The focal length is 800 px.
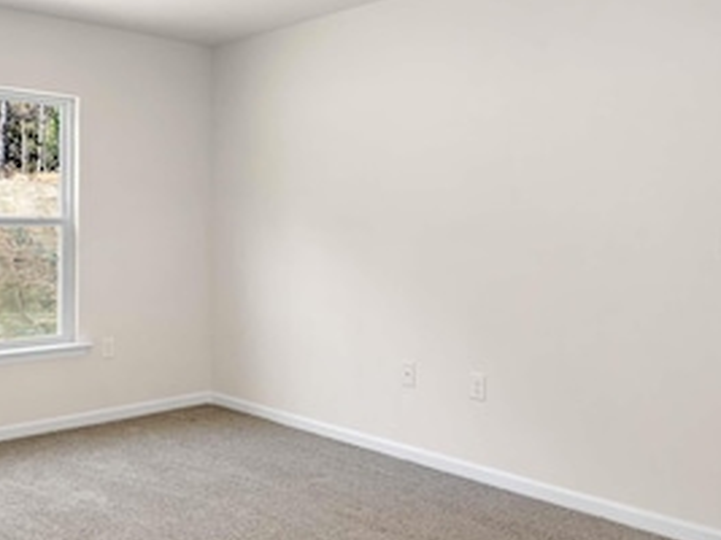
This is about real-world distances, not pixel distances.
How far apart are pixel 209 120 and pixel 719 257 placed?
3.30 meters

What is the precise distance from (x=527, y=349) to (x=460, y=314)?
1.29ft

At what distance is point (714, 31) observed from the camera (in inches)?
131

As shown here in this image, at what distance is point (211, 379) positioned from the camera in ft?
18.0

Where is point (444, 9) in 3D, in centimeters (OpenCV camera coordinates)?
(40, -133, 413)

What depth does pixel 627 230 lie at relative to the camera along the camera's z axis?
361 centimetres

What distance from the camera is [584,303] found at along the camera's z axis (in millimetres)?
3737

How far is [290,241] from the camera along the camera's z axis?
16.2ft

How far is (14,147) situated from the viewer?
4.47m

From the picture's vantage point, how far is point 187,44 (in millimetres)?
5228

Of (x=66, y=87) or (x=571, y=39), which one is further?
(x=66, y=87)

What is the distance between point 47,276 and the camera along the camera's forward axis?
4.68 metres

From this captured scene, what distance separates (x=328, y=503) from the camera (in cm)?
363

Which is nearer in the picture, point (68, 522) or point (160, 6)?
point (68, 522)

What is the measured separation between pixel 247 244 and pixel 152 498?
2.06 m

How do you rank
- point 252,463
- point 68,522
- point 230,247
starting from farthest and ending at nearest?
point 230,247, point 252,463, point 68,522

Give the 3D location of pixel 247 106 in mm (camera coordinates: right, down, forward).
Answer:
(-766, -1080, 5166)

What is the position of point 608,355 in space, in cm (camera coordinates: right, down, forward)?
(103, 36, 367)

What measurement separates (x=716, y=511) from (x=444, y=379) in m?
1.31

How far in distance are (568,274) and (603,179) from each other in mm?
443

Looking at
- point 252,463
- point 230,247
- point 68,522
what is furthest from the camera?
point 230,247

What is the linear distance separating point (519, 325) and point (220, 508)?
1.63 meters

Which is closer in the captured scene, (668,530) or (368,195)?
(668,530)
